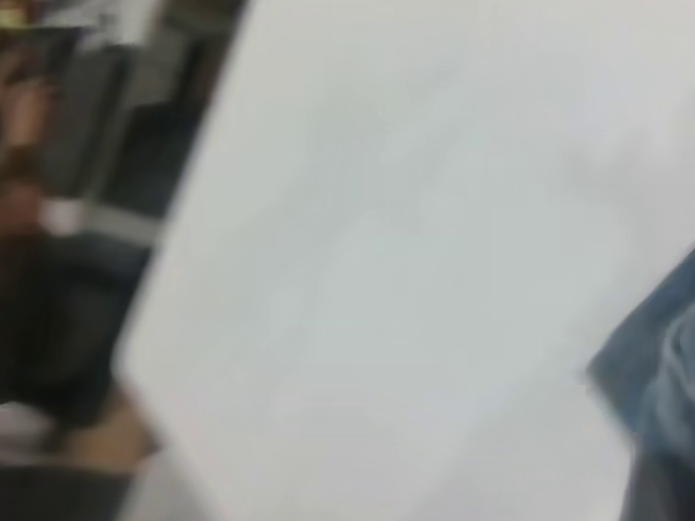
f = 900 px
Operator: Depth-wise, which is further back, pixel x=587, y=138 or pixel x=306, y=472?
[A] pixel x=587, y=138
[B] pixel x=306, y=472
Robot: [B] pixel x=306, y=472
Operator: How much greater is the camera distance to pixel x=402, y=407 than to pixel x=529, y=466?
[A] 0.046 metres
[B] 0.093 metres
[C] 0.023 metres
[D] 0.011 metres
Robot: [B] 0.093 metres
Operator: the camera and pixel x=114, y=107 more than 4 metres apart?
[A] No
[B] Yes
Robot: [A] No
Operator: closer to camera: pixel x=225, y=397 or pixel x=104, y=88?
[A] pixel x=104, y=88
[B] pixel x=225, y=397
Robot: [B] pixel x=225, y=397
